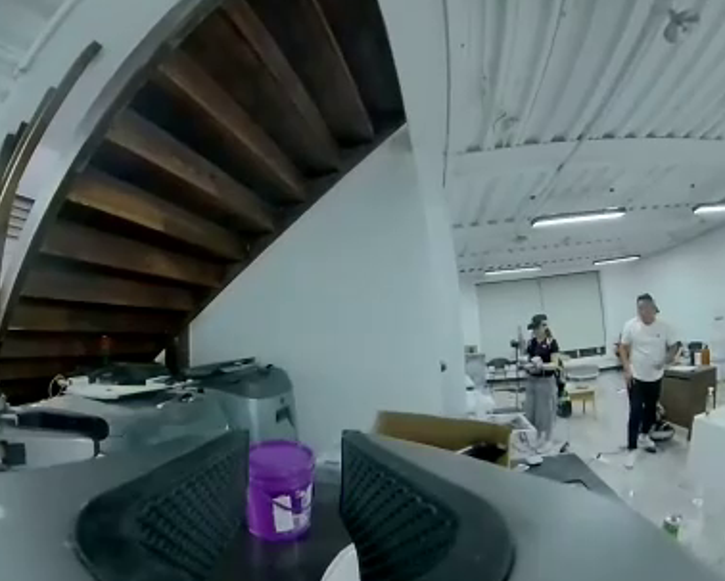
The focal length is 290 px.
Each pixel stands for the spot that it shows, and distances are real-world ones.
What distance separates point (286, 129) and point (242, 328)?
4.019 ft

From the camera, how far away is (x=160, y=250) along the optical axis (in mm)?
1286

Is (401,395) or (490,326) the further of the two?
(490,326)

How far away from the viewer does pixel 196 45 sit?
68.5cm

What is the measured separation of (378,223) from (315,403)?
3.660 feet

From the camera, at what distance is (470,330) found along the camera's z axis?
557.1 centimetres

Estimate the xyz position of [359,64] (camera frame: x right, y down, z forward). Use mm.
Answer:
(34, -1118, 1243)

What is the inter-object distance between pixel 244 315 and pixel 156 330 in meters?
0.674

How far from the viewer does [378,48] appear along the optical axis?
3.845ft

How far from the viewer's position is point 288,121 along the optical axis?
1196mm

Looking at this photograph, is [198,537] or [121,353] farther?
[121,353]

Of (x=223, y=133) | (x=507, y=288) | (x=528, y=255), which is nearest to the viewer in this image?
(x=223, y=133)

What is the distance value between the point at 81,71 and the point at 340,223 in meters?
1.483

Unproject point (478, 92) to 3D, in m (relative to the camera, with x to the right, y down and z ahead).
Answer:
(0.751, -1.181, 1.575)

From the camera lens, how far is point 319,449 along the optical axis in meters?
1.580

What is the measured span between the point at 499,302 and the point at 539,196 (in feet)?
9.219

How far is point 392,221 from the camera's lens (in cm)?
167.5

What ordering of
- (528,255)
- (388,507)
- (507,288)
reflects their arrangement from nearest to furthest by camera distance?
(388,507) < (528,255) < (507,288)

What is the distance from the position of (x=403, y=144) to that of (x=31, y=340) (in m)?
2.490

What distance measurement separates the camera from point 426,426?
1.122 metres

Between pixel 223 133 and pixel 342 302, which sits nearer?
pixel 223 133

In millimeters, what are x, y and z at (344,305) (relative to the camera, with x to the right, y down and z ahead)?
(-101, 87, 1654)

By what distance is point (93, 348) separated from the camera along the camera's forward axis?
1.337 meters
